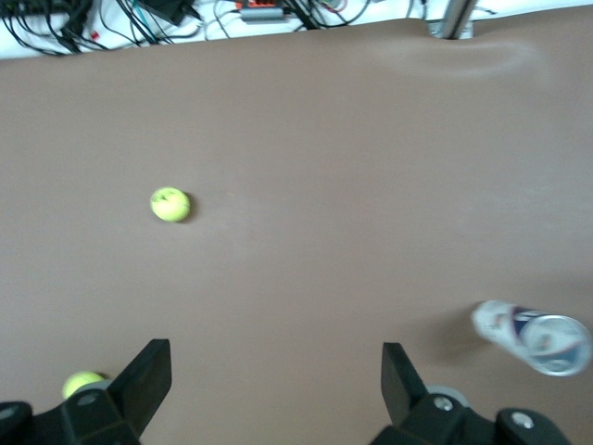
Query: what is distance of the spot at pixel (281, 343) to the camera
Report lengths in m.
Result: Around 0.717 metres.
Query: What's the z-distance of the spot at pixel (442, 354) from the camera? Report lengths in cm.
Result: Around 67.1 centimetres.
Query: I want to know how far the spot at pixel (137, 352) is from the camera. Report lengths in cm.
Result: Around 76.1 centimetres.
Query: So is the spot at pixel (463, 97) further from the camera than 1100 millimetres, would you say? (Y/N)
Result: N.
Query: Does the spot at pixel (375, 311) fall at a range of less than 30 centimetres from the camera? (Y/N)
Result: N.
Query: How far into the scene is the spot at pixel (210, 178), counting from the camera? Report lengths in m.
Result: Around 0.770 metres.
